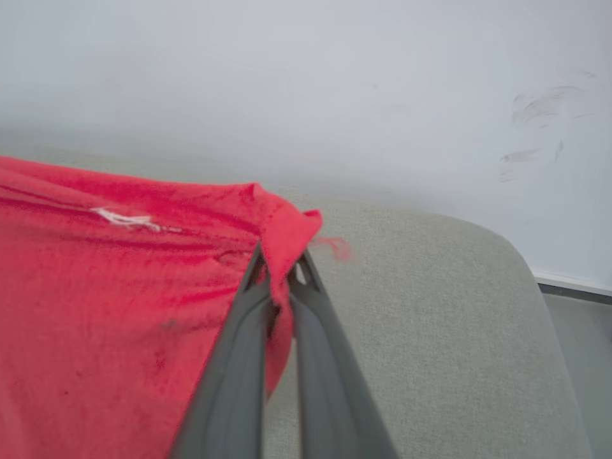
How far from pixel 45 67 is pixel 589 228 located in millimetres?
1018

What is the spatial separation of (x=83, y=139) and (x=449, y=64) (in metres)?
0.656

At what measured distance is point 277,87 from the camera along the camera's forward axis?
475mm

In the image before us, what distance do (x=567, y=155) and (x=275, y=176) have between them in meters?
0.480

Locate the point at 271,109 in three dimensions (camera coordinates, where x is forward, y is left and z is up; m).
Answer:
(0.503, 0.056, 0.195)

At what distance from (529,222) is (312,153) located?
439mm

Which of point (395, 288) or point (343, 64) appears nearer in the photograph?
point (395, 288)

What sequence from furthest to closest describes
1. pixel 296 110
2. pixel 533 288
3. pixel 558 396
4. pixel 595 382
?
pixel 595 382
pixel 296 110
pixel 533 288
pixel 558 396

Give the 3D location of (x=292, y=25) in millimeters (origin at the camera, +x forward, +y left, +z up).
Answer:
(410, 17, 273)

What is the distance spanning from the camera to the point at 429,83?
45.4cm

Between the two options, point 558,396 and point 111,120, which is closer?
point 558,396

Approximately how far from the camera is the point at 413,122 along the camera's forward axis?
50.0cm

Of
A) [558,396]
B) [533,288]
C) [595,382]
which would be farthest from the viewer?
[595,382]

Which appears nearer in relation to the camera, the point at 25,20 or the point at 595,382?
the point at 25,20

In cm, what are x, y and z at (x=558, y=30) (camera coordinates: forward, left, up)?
(39.0, -31.0, 24.4)

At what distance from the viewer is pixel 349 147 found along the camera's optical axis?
54.4 cm

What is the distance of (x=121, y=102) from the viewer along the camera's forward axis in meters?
0.511

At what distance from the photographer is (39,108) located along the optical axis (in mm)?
535

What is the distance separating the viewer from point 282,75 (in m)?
0.461

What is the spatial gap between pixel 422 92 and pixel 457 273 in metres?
0.265

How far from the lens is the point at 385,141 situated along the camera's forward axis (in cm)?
52.8

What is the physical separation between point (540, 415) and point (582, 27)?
442 mm

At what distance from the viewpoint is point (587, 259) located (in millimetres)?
680
